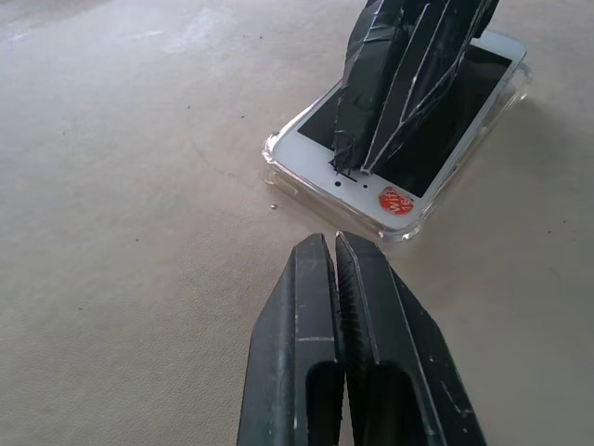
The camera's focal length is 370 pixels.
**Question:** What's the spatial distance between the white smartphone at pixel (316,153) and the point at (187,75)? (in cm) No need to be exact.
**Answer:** 8 centimeters.

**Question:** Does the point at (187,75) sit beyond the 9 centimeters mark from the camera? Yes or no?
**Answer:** Yes.

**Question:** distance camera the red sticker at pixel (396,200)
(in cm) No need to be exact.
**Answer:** 12 centimeters.

